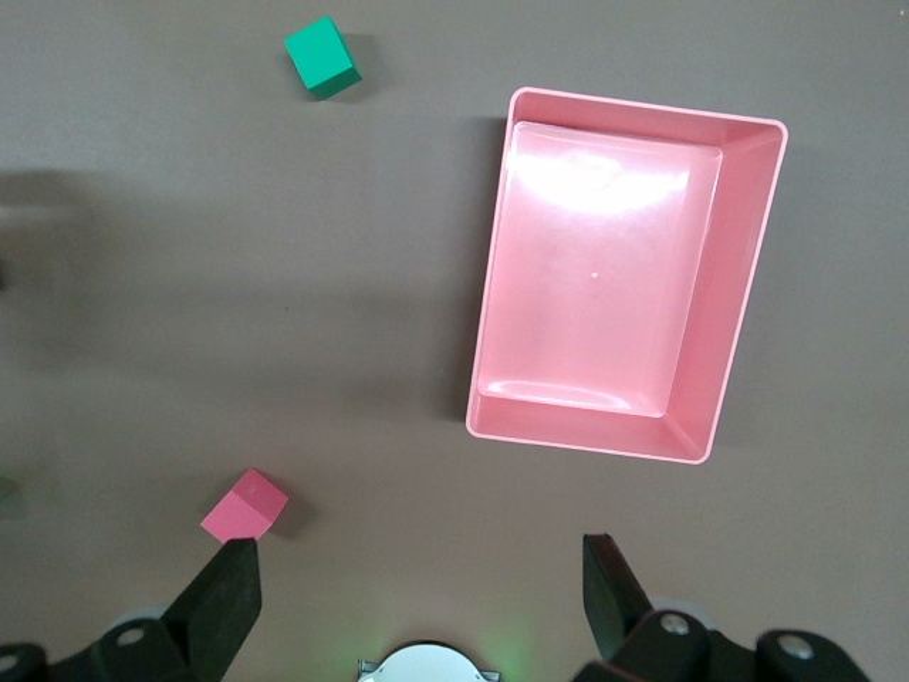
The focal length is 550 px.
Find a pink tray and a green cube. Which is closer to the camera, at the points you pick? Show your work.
Pink tray: at (632, 206), depth: about 58.1 cm
Green cube: at (320, 56), depth: about 51.5 cm
Depths: 51.5 < 58.1
Closer: green cube
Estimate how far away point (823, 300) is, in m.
0.599
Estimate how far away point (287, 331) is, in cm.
62.7
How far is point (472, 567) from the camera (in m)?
0.691
